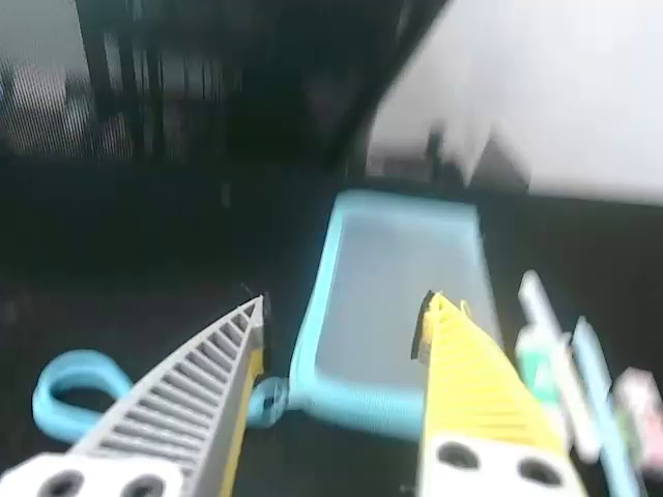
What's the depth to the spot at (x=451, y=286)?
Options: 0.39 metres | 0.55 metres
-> 0.39 metres
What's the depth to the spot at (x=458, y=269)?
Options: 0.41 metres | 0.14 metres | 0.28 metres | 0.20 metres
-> 0.41 metres
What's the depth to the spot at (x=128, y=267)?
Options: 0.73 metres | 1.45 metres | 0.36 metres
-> 0.36 metres
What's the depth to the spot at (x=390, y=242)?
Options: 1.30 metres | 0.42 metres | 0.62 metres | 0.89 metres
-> 0.42 metres
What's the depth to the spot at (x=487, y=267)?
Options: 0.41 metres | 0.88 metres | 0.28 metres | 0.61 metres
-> 0.41 metres
